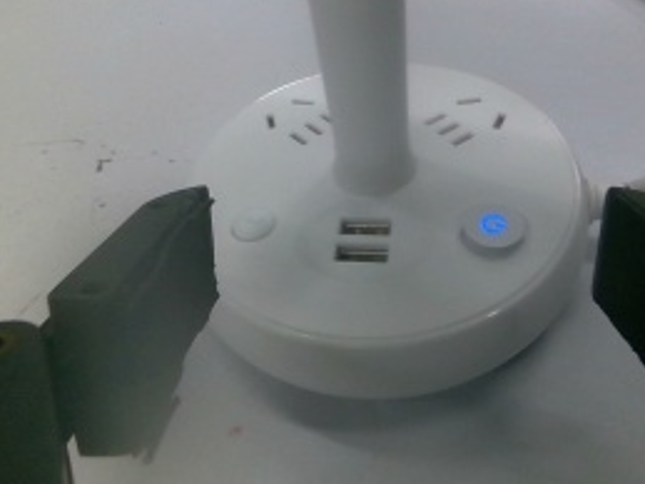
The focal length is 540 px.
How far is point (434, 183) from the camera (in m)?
0.150
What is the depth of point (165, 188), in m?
0.204
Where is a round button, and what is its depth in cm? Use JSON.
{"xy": [491, 223], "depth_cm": 13.5}
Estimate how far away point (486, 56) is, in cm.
25.0
